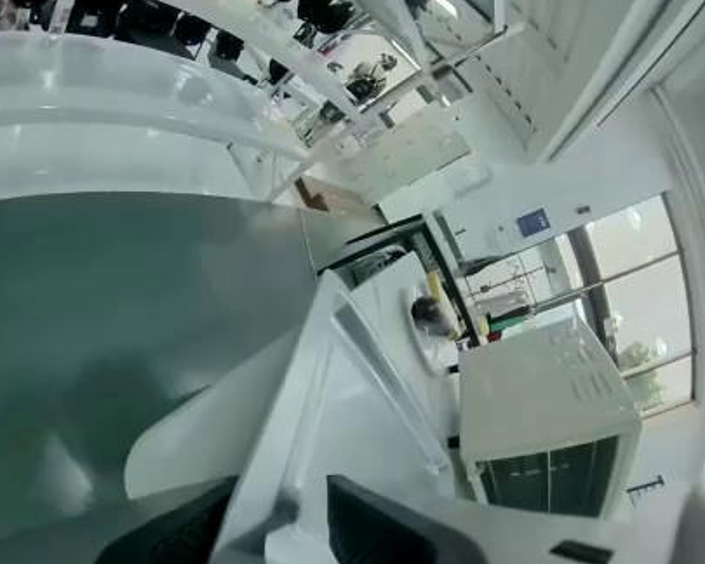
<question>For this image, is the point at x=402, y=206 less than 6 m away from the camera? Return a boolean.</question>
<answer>true</answer>
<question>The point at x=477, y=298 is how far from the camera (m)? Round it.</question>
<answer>4.06 m</answer>
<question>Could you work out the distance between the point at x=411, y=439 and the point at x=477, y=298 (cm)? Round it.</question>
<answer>422 cm</answer>
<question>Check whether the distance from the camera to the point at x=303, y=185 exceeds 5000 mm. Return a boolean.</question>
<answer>false</answer>
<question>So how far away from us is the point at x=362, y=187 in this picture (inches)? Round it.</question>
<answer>164 in</answer>
